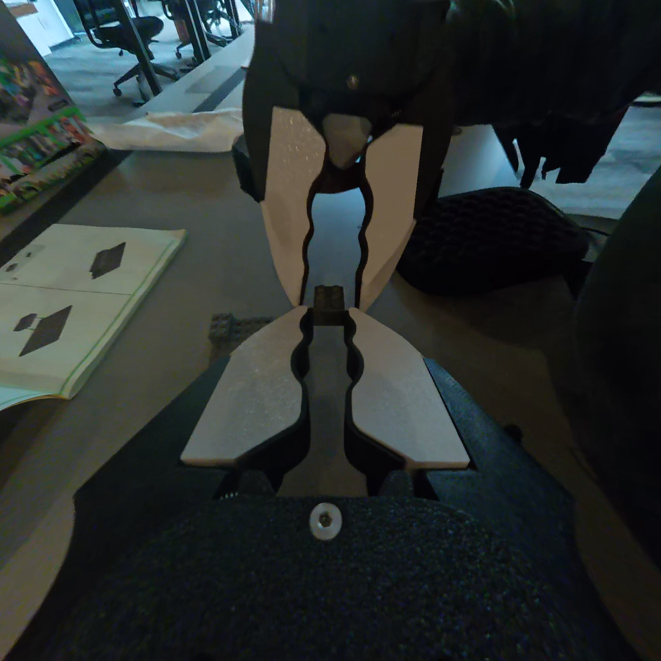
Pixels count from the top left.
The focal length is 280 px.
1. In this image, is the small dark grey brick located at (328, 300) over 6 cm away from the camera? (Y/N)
Y
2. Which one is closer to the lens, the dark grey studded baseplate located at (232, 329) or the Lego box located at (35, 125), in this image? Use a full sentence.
The dark grey studded baseplate located at (232, 329) and the Lego box located at (35, 125) differ in depth, and the closer of them is the dark grey studded baseplate.
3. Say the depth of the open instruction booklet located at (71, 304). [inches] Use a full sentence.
The range from the camera to the open instruction booklet located at (71, 304) is 10.4 in.
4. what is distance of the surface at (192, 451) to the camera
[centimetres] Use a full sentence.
The z-distance from the camera to the surface at (192, 451) is 6.4 cm.
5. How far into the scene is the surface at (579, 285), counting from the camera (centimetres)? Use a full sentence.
From where the picture was taken, the surface at (579, 285) is about 25.0 cm away.
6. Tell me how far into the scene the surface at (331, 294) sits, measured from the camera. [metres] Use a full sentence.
In camera coordinates, the surface at (331, 294) has a depth of 0.149 m.
